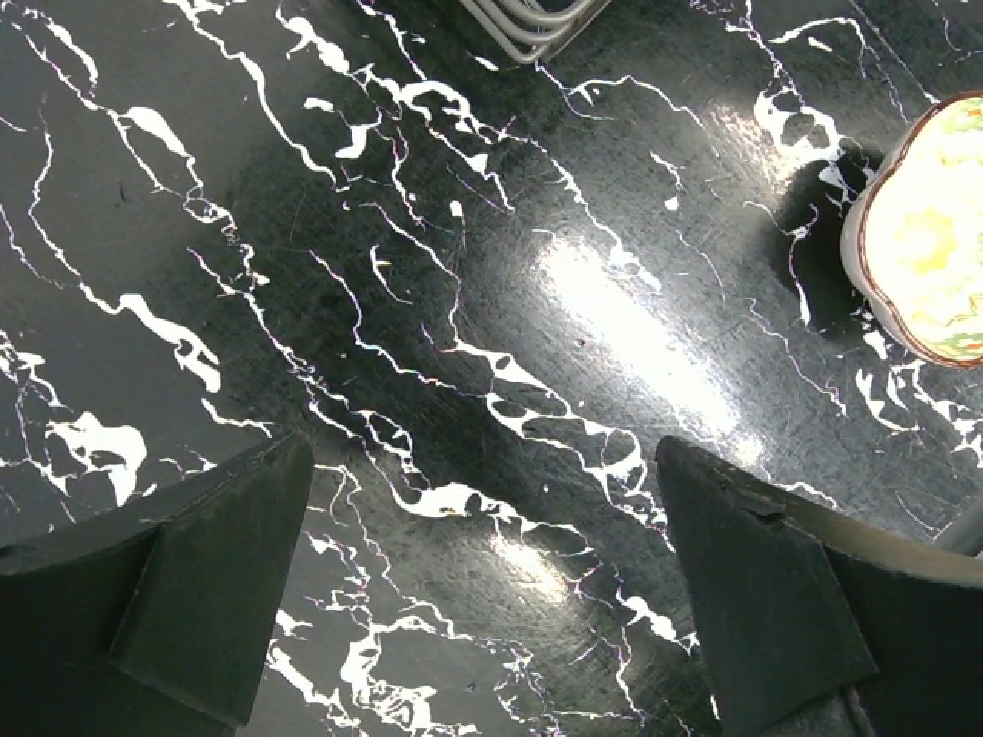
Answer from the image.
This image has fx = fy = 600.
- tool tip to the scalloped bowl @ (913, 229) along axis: 0.129 m.
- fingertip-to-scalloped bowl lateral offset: Right: 0.179 m.
